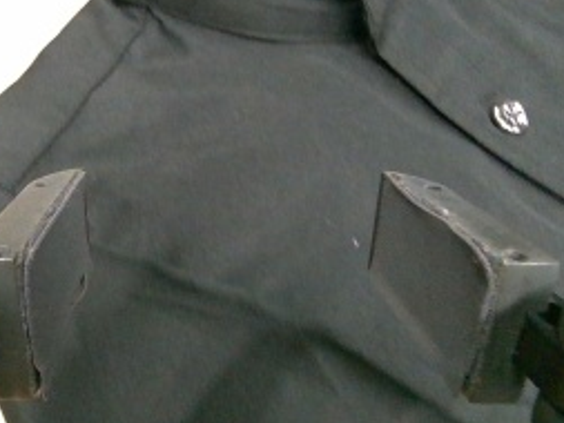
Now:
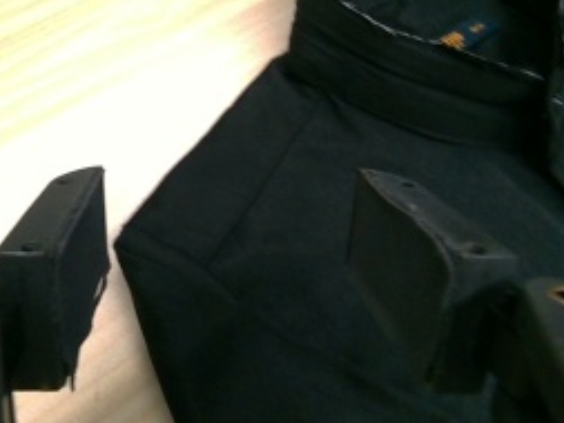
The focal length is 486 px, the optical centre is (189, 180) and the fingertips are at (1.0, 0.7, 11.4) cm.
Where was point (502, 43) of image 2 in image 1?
out of view
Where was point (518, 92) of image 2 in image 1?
out of view
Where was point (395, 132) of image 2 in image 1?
[224, 40]
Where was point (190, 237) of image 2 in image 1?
[2, 165]
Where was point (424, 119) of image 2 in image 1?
[248, 21]
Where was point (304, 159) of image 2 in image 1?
[130, 78]
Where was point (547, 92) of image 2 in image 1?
out of view
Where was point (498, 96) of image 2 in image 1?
out of view
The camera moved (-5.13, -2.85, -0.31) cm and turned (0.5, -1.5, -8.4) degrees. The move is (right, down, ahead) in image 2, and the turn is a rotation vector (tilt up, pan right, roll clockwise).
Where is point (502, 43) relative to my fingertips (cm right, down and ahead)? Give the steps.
Same point in image 1: out of view, so can't triangulate
Depth by eye ~ 19.7 cm
Right of the camera = (x - centre x) * depth / focal length = (502 - 189) * 19.7 / 486 = 12.7 cm
Down from the camera = (y - centre y) * depth / focal length = (43 - 180) * 19.7 / 486 = -5.6 cm
From the fingertips = (right, down, depth) - fingertips = (12.7, -5.6, 19.7) - (1.0, 0.7, 11.4) = (11.7, -6.3, 8.3) cm
Between the fingers? no
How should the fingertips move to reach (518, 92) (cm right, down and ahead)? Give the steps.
Same point in image 1: out of view, so can't triangulate
Depth by eye ~ 16.3 cm
Right of the camera ~ 11.2 cm
Down from the camera ~ -3.0 cm
From the fingertips = (right, down, depth) - fingertips = (11.2, -3.0, 16.3) - (1.0, 0.7, 11.4) = (10.2, -3.7, 4.9) cm
Between the fingers? no
